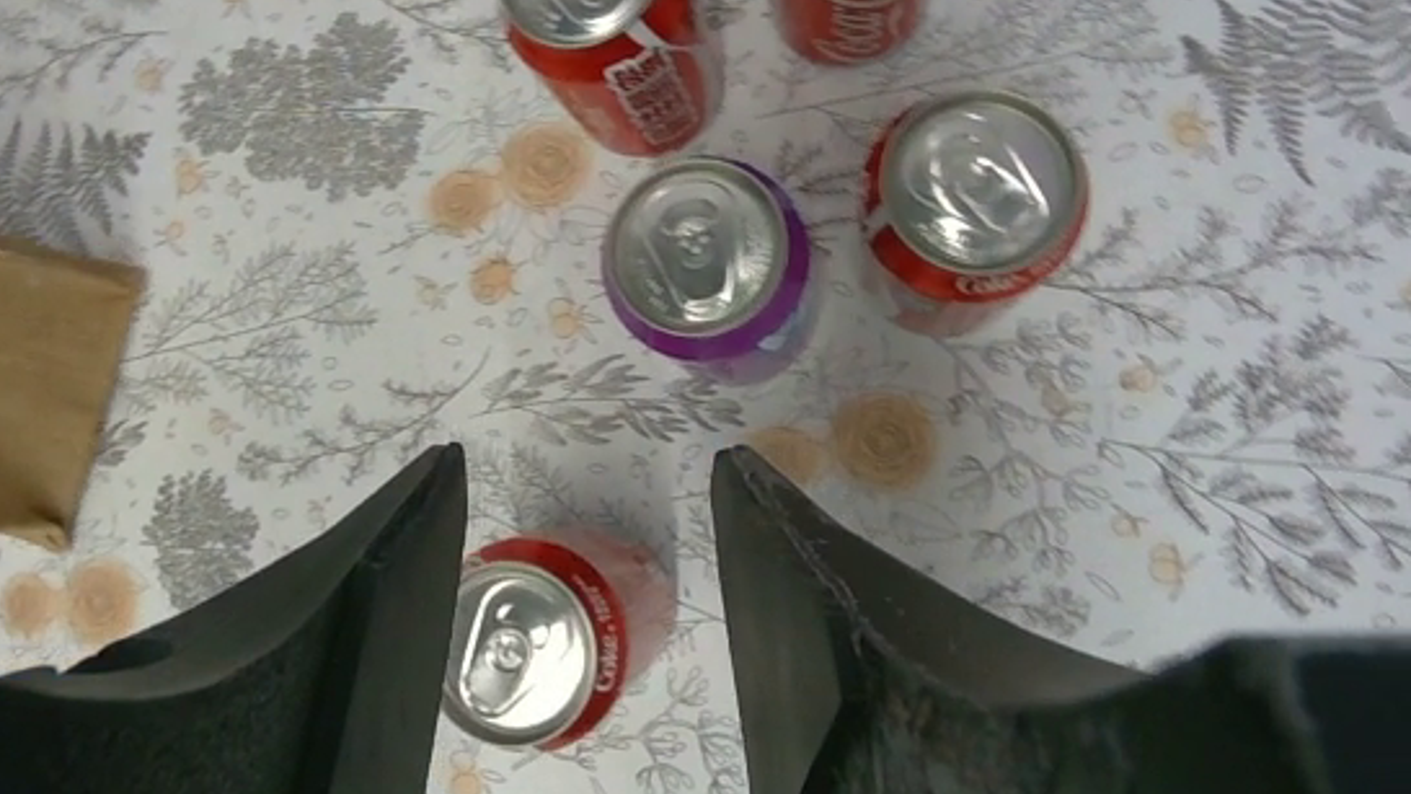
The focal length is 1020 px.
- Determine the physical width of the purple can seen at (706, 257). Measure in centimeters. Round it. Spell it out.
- Seven centimetres
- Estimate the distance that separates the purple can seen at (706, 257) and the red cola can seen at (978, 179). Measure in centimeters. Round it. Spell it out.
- Eight centimetres
